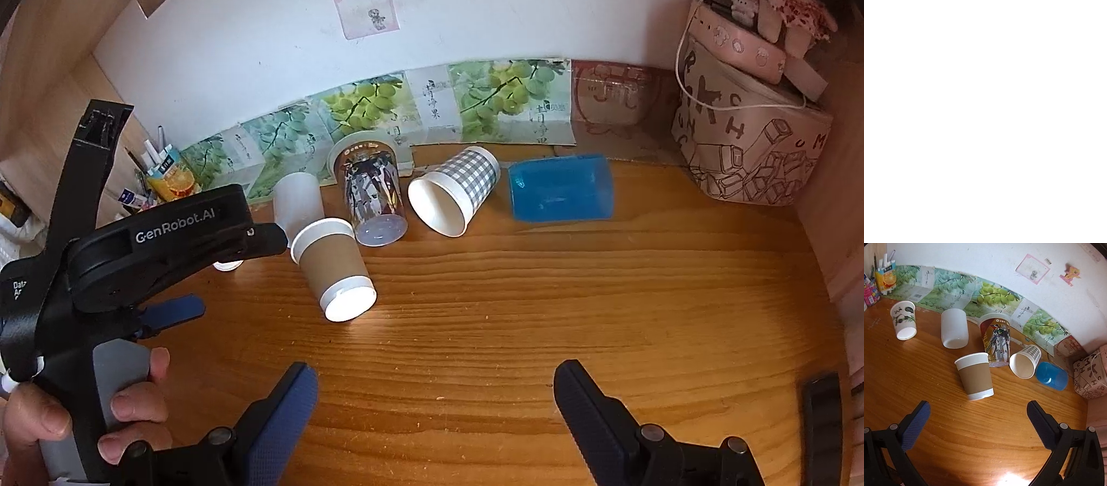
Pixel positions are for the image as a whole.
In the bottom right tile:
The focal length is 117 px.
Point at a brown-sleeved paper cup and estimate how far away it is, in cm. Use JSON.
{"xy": [975, 376], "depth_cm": 21.2}
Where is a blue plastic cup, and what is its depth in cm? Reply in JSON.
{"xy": [1052, 376], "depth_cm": 28.2}
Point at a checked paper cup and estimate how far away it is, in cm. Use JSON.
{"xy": [1025, 361], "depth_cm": 27.2}
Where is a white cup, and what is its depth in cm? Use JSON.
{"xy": [954, 328], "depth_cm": 24.3}
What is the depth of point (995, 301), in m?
0.34
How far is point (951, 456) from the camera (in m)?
0.19
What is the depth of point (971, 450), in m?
0.21
